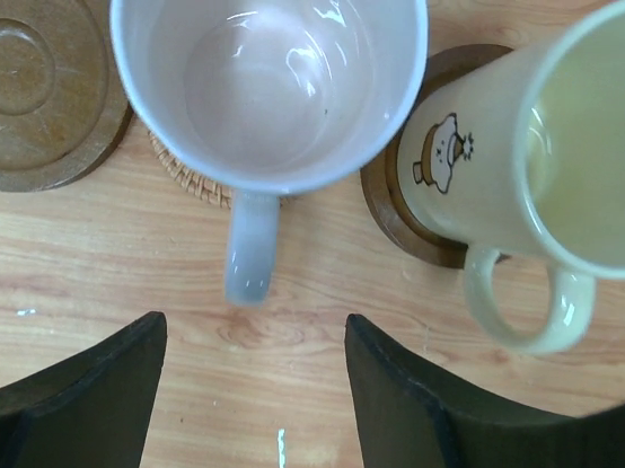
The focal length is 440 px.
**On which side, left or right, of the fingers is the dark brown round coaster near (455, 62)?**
Right, judging by the image.

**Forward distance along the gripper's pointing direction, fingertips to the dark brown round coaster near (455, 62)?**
130 mm.

